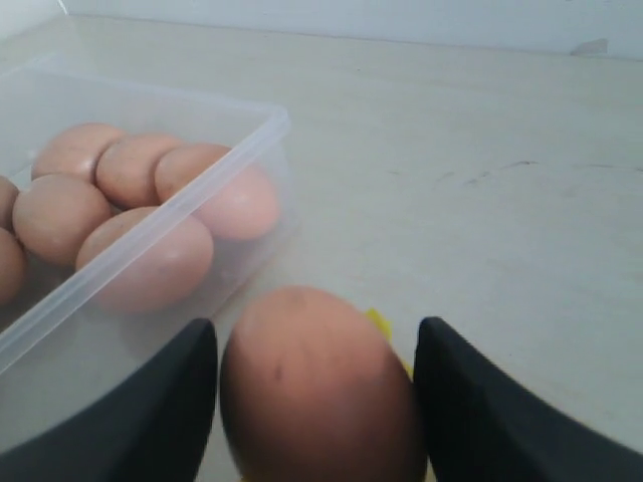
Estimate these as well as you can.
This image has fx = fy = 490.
What distance separates point (552, 383) from the camera (millimeters)? Leave out the unit. 158
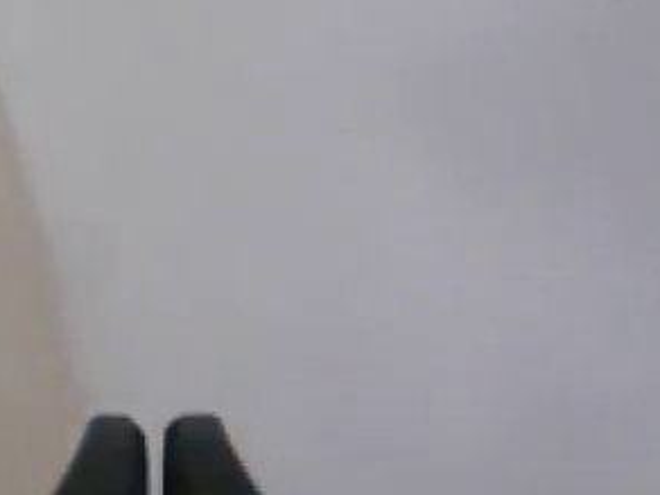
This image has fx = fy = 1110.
What distance separates point (242, 453) from the camera (millimeters)? Leave out the unit. 469
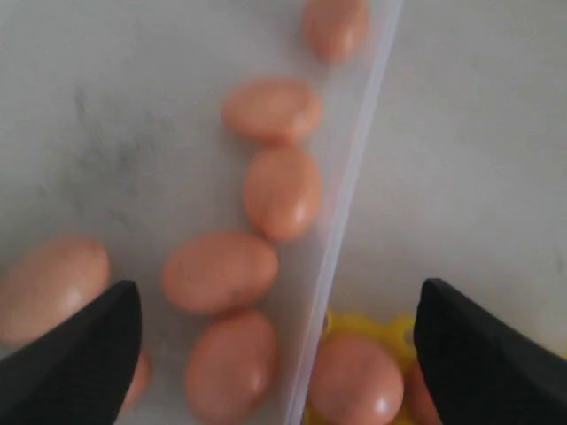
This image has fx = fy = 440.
What distance separates point (132, 166) from the camera (millimeters)? Leave out the unit. 244
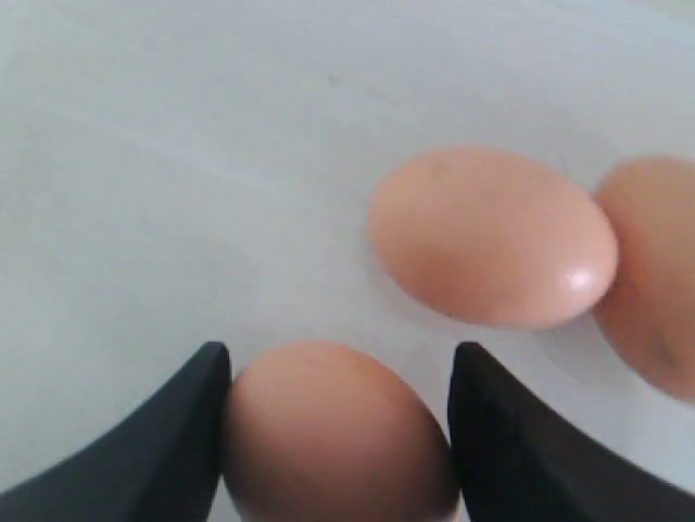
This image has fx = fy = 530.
What distance separates point (205, 336) from the camera (millimeters)? Leave out the unit. 149
